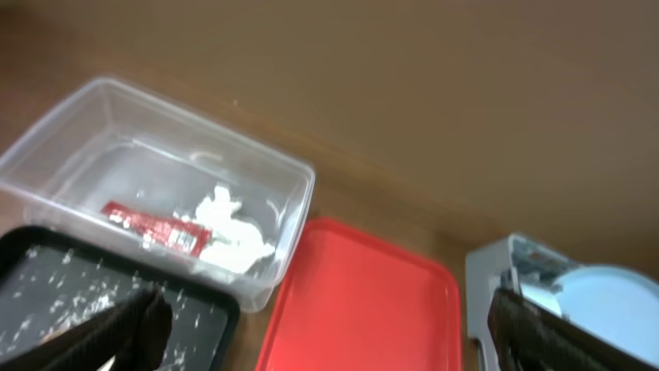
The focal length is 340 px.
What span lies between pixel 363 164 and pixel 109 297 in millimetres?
466

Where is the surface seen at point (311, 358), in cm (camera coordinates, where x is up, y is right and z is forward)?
(-22.8, -2.4, 44.1)

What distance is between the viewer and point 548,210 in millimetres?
682

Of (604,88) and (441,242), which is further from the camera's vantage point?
(441,242)

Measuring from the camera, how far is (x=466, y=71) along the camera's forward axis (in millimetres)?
501

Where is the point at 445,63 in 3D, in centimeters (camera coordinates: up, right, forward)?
(18.3, 17.3, 49.8)

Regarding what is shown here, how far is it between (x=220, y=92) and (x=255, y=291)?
395 mm

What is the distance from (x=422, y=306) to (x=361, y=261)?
124 millimetres

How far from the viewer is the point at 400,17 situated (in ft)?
1.513

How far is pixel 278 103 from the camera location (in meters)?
0.615

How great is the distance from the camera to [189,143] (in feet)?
1.636

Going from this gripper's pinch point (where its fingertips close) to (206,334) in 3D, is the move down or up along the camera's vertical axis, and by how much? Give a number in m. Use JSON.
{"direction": "down", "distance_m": 0.149}

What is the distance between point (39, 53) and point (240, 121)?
32.5cm

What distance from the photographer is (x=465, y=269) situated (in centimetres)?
62.5

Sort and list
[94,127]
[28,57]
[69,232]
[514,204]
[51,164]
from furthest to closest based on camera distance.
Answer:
[514,204] → [28,57] → [94,127] → [51,164] → [69,232]

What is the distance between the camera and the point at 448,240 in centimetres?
64.8

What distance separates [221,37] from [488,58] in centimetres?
41.2

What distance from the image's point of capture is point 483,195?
2.249 feet

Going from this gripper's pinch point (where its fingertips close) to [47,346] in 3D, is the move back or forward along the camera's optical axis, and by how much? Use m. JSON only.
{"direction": "back", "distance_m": 0.034}

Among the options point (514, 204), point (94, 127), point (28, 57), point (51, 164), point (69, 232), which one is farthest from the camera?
point (514, 204)

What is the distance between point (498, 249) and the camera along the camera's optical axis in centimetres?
57.5

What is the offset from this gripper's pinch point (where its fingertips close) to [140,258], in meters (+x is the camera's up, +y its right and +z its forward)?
(-0.052, -0.225, 0.301)

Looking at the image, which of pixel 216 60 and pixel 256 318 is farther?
pixel 216 60

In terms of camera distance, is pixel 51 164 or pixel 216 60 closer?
pixel 51 164

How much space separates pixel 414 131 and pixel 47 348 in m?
0.593

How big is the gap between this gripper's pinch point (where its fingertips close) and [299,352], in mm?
393

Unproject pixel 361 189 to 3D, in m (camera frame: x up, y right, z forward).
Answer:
(-0.006, 0.061, 0.634)
